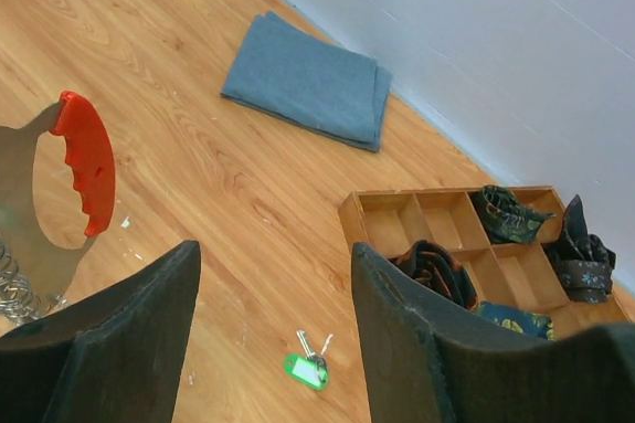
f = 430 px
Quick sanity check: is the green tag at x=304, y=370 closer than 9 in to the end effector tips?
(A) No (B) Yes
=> A
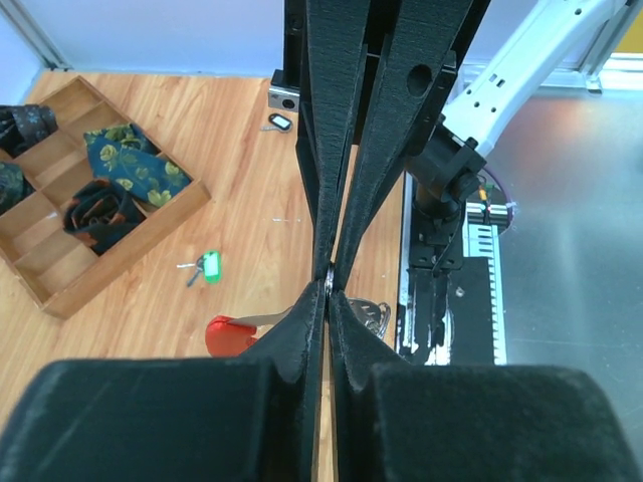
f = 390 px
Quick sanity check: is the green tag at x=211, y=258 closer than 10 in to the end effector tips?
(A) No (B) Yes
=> A
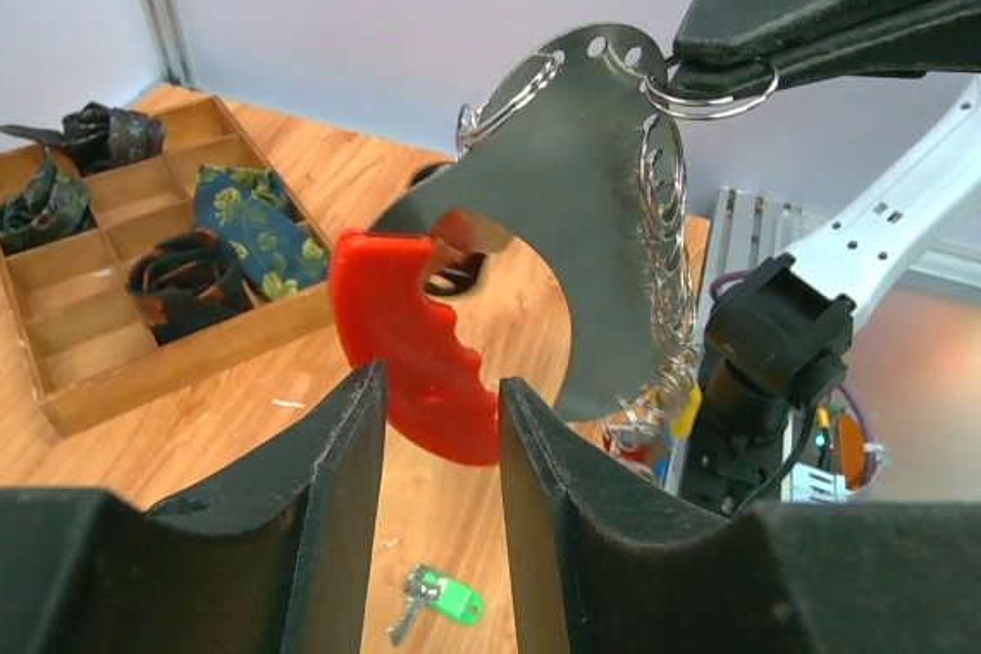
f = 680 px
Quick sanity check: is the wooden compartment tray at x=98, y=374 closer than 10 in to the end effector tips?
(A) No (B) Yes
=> A
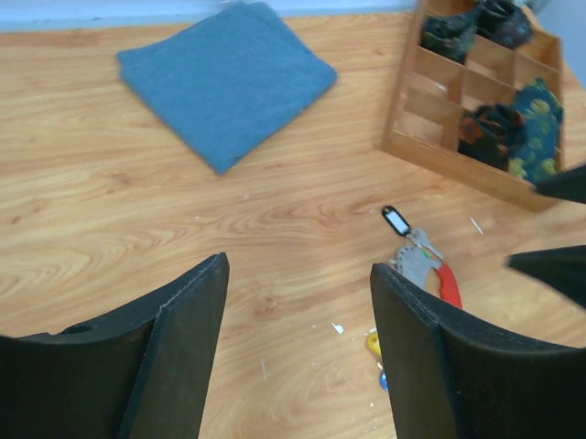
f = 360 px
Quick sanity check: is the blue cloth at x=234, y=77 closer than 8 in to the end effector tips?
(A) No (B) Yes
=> A
